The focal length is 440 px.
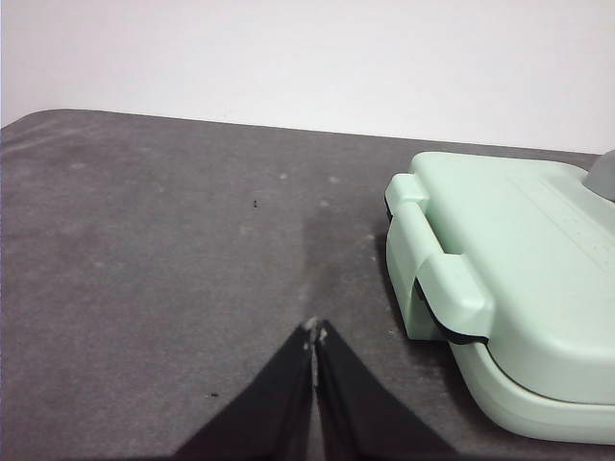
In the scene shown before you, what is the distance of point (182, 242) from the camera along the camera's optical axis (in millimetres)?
389

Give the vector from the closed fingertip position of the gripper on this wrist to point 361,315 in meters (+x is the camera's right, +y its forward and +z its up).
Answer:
(0.034, 0.206, -0.034)

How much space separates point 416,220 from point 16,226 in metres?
0.344

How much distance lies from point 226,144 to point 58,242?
11.90 inches

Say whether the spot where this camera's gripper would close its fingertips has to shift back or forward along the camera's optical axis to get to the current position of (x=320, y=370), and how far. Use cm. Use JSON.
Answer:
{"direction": "back", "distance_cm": 1.9}

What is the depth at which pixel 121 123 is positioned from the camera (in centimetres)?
66.1

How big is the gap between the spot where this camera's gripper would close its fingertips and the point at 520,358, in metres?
0.133

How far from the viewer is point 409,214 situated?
0.323 meters

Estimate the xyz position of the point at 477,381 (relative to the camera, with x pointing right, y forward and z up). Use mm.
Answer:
(88, 237, -82)

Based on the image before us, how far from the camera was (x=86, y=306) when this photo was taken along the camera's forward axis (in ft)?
1.004

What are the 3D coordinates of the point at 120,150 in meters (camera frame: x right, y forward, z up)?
(-0.250, 0.564, 0.104)

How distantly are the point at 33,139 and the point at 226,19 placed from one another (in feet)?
1.016

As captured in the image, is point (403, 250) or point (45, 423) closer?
point (45, 423)

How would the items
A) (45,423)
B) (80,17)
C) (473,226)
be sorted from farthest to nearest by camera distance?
(80,17) → (473,226) → (45,423)

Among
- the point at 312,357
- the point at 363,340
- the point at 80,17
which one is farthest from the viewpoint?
the point at 80,17

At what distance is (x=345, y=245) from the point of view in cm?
41.6

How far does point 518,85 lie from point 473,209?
496mm

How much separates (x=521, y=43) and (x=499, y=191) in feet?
1.478

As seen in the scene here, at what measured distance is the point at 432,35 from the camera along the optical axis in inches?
25.86

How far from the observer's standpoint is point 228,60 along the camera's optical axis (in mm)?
661

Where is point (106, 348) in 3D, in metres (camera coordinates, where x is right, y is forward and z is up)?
(-0.131, 0.276, -0.074)

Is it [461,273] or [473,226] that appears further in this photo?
[473,226]

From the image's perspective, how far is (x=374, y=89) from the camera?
2.270ft

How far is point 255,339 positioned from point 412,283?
112 millimetres

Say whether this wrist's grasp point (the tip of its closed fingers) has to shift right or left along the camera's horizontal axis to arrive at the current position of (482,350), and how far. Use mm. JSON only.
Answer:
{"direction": "right", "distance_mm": 88}

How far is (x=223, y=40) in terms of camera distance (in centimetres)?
64.8
